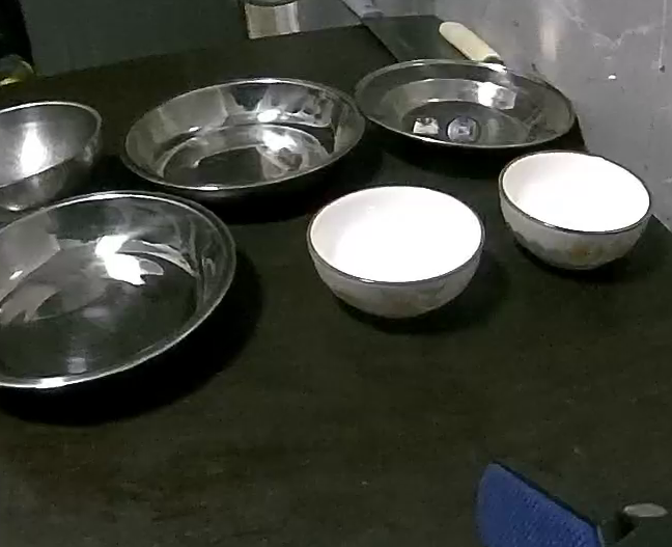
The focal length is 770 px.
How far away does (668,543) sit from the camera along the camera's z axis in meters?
0.08

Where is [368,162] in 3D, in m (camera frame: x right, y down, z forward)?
(0.023, -0.076, 0.523)

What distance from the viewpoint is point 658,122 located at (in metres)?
0.44

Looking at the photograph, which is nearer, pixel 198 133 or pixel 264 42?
pixel 198 133

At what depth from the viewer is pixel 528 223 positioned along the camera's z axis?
392 millimetres

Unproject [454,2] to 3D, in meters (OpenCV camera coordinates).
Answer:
(0.119, -0.258, 0.704)

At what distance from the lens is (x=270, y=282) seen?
41.8 centimetres

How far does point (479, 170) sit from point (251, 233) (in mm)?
160

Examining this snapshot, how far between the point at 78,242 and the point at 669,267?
34.6 cm

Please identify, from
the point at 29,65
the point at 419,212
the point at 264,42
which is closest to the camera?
the point at 419,212

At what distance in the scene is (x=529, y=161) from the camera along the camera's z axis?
437 millimetres

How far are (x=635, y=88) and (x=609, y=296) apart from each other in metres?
0.15

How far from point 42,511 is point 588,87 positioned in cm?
43.6

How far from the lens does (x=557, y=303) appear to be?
15.50 inches

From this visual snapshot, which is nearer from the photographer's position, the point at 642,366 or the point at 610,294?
the point at 642,366

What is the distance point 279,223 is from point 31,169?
0.622ft

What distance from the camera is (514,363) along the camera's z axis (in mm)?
358

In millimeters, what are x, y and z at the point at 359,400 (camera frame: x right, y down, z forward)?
(11, 57, 345)

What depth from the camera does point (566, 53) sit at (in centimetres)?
52.7

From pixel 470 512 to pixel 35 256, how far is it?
0.28m

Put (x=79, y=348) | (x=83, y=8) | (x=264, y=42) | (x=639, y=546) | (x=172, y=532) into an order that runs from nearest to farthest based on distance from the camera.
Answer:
1. (x=639, y=546)
2. (x=172, y=532)
3. (x=79, y=348)
4. (x=264, y=42)
5. (x=83, y=8)

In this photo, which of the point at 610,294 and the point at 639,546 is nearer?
the point at 639,546

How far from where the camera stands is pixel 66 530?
288 mm
